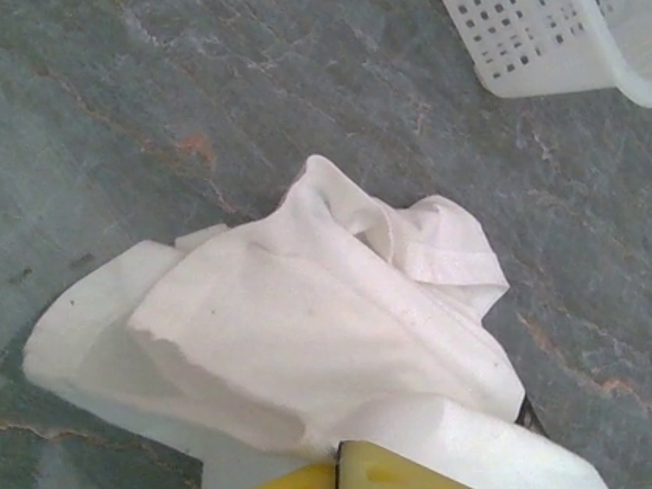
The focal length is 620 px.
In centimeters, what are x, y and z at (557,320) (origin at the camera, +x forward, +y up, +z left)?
(39.5, -4.9, -14.9)

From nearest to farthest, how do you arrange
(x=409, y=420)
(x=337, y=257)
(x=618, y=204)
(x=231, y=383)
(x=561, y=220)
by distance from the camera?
1. (x=231, y=383)
2. (x=409, y=420)
3. (x=337, y=257)
4. (x=561, y=220)
5. (x=618, y=204)

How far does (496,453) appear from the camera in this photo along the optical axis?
0.28m

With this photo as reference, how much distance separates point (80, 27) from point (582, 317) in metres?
0.34

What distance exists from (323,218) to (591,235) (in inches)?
9.60

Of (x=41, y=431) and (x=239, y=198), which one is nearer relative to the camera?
(x=41, y=431)

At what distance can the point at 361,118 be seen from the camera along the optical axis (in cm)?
33.7

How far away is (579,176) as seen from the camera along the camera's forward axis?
43.1 cm

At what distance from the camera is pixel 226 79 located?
0.30 m

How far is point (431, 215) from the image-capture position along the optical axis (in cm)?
31.9

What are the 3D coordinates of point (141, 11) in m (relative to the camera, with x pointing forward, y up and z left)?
(0.280, 0.105, 0.083)

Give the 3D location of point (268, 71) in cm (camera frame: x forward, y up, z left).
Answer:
(31.0, 8.7, 2.9)

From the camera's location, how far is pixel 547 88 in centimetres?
35.1

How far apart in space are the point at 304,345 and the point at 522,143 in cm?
23.8

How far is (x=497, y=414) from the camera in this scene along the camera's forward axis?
30.4 centimetres

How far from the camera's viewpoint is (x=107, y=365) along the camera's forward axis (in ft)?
0.76

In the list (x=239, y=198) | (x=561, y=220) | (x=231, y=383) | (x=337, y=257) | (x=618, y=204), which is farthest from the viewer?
(x=618, y=204)

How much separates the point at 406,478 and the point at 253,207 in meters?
0.23

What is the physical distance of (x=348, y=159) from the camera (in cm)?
32.8

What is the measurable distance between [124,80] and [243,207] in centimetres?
7.6

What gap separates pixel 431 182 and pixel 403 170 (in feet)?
0.07

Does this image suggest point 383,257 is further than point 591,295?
No
